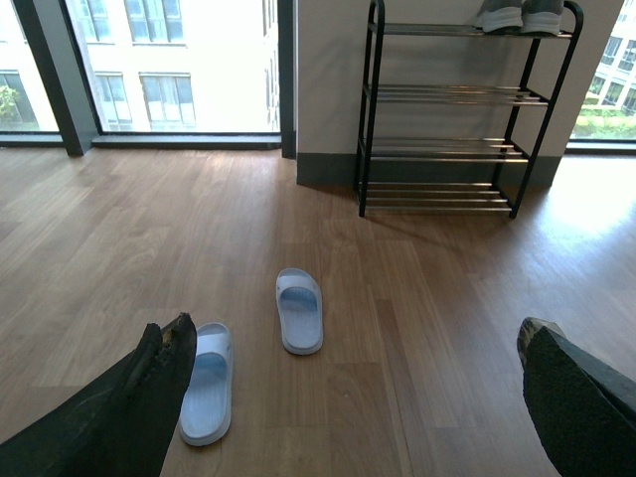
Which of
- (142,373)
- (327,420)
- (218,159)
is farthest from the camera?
(218,159)

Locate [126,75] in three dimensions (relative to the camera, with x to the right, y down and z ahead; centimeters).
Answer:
(-79.1, -69.9, 162.8)

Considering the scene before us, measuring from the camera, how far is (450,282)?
897 millimetres

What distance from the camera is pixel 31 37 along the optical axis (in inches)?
54.39

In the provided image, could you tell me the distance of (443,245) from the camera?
3.365 ft

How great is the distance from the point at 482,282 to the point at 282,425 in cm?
54.7

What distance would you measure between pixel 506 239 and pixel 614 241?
28.1 centimetres

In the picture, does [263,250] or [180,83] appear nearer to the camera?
[263,250]

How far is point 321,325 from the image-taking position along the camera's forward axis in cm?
77.1

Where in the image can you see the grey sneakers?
(522, 15)

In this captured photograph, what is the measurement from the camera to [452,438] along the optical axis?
23.78 inches

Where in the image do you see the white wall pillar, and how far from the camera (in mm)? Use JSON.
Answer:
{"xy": [328, 80], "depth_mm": 1148}

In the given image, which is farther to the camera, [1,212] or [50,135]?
[50,135]

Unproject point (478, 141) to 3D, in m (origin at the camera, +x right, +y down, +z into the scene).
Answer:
(0.509, -0.323, 1.250)

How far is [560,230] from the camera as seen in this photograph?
1089mm

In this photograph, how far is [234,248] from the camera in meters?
1.025

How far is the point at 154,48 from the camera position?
156.8 centimetres

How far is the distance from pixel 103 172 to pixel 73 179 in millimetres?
107

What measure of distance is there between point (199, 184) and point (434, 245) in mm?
836
